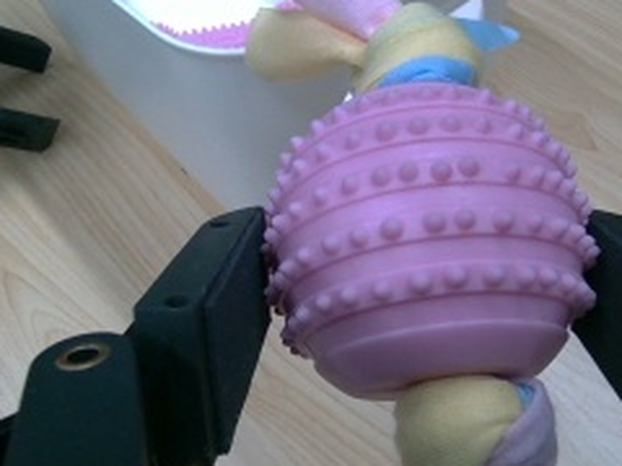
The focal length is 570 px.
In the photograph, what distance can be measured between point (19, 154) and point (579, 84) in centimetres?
34.9

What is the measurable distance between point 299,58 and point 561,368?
20.7 cm

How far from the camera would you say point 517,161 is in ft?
0.26

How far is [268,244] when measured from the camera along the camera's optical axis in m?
0.10

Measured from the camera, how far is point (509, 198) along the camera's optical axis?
77mm

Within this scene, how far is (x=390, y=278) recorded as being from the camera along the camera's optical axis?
0.07 metres

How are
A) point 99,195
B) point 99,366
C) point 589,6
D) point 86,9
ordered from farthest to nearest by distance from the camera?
point 589,6 → point 99,195 → point 86,9 → point 99,366

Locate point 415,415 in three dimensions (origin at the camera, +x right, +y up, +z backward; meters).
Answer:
(0.015, -0.025, -0.077)

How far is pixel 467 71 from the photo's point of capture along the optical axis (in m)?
0.10

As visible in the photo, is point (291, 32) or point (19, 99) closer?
point (291, 32)

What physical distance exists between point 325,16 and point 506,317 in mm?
78

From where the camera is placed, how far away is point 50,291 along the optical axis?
0.31m

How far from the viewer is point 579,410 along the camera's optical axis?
0.816 feet

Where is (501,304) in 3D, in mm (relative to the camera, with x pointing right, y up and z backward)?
(26, -10, -74)

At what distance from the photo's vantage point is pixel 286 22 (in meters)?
0.13

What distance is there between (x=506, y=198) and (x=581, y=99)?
0.31 metres

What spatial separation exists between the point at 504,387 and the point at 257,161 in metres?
0.17

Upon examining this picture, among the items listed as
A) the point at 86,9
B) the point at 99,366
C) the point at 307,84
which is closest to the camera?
the point at 99,366

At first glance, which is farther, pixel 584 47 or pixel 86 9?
pixel 584 47

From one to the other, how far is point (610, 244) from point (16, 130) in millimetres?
330

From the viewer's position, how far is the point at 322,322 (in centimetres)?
8.0

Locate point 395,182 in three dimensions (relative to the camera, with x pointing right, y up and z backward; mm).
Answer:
(12, 7, -78)
